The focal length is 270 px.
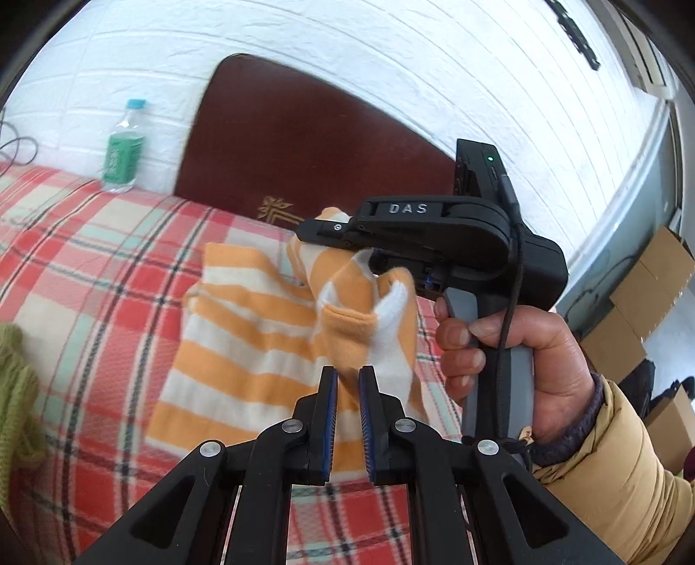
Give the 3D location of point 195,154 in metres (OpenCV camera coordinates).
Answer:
(-0.247, -0.241, 0.330)

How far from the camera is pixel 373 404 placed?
0.302 feet

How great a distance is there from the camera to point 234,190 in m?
0.39

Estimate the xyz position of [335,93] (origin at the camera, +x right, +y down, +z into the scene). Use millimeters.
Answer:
(-19, -319, 312)

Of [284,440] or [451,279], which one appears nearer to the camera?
[284,440]

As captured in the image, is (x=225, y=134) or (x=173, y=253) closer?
(x=173, y=253)

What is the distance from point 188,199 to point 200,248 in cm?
16.2

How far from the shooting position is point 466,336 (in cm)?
13.8

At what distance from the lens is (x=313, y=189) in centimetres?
41.8

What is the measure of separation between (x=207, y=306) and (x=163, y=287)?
0.07 metres

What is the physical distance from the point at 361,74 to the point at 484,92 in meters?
0.24

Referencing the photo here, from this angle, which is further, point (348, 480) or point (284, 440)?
point (348, 480)

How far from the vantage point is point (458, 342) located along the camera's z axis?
140 mm

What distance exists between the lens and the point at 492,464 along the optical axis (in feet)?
0.19

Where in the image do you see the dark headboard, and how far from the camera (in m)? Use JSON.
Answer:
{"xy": [304, 144], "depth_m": 0.361}

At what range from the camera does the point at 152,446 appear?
0.421 ft

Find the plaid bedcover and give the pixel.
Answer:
(87,278)

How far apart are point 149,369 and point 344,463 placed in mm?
175

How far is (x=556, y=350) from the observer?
116 millimetres
